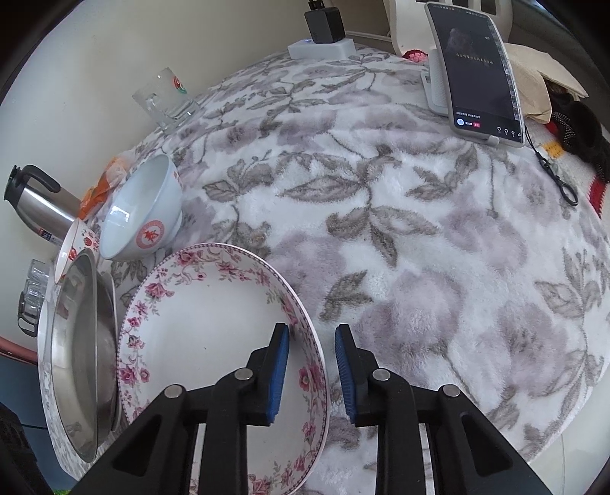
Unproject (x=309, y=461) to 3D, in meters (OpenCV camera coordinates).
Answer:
(0.000, 0.092, 0.084)

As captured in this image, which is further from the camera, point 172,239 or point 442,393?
point 172,239

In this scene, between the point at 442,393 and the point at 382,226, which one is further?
the point at 382,226

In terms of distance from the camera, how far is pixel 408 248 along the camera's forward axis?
0.131m

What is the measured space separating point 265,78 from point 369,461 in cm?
46.9

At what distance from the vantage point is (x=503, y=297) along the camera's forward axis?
10.3 cm

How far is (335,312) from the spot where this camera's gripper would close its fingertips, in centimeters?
1.8

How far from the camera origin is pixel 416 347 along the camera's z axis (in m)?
0.112

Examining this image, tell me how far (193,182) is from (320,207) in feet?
0.515

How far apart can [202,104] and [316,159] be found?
1.071ft

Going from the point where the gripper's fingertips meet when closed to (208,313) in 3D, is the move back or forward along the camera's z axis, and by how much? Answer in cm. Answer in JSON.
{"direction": "forward", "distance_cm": 2.3}

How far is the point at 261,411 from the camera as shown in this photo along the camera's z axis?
65 millimetres

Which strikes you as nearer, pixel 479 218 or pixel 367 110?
pixel 479 218

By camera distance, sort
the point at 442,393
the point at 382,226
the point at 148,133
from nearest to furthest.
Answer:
the point at 442,393, the point at 382,226, the point at 148,133

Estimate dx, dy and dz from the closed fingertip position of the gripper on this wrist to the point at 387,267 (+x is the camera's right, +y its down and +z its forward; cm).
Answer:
(4.4, -3.7, 0.2)

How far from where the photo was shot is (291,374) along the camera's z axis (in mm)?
122

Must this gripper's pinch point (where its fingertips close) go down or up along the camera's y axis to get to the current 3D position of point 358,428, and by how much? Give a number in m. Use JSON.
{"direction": "down", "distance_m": 0.051}

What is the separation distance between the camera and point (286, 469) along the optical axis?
94 millimetres

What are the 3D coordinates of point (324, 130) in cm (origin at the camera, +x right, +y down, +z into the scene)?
(1.4, -12.6, 18.7)

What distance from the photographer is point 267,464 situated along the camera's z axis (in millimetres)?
102

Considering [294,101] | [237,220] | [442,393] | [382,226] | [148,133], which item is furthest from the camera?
[148,133]

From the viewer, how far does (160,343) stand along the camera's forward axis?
157mm

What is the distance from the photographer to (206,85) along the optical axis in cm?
37.2

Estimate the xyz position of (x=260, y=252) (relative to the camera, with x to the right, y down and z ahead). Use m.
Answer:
(-0.034, -0.011, 0.161)

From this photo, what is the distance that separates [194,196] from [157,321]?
12.7 centimetres

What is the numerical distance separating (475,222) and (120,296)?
338 millimetres

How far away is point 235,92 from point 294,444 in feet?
1.460
